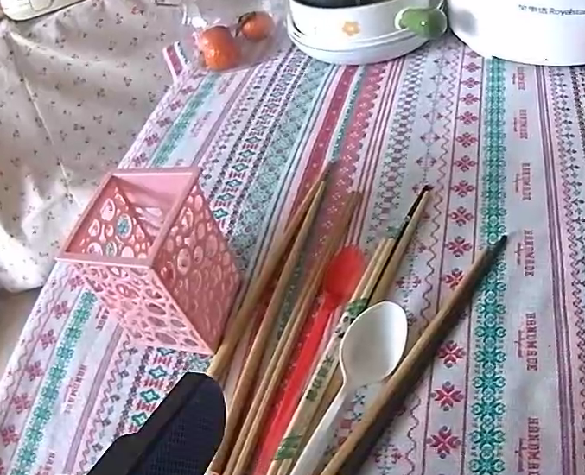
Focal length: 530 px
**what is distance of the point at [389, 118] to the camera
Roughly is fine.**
461 millimetres

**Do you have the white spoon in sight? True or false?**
true

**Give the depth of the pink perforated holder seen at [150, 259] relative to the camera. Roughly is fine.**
275 millimetres

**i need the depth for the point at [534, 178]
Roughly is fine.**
374 millimetres

